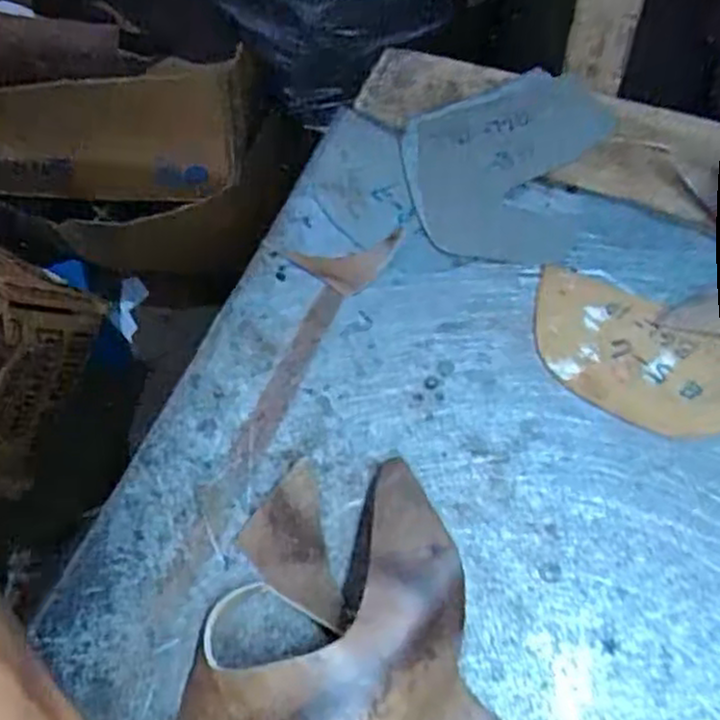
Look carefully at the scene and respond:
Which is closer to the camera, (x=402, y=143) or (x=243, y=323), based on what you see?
(x=243, y=323)

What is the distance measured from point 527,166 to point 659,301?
0.11 m

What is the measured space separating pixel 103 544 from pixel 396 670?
0.520 ft

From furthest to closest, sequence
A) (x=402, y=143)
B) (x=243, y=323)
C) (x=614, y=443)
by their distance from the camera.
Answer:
(x=402, y=143) > (x=243, y=323) > (x=614, y=443)

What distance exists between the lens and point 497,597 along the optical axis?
0.35 metres

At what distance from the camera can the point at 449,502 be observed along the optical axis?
14.62 inches

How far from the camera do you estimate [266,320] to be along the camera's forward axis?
1.373ft

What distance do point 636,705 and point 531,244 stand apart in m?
0.24

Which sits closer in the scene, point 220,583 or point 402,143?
point 220,583

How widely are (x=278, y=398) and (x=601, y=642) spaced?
19.6 cm

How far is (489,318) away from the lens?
415 mm

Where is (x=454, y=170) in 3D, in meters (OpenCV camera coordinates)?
(0.058, -0.115, 0.454)

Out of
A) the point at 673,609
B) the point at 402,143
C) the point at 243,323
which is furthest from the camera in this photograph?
the point at 402,143

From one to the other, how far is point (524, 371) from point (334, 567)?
0.14 metres

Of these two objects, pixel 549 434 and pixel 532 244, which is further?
pixel 532 244

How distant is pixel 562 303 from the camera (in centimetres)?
41.6

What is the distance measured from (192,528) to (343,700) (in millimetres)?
119

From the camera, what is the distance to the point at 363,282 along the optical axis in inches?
16.84

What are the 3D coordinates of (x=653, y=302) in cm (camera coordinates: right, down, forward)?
(16.1, -3.2, 41.1)

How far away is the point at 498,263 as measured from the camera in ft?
1.41

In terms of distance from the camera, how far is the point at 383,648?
11.82 inches

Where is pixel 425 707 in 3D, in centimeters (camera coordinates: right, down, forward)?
(2.8, 14.8, 31.7)

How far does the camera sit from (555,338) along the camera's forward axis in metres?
0.41
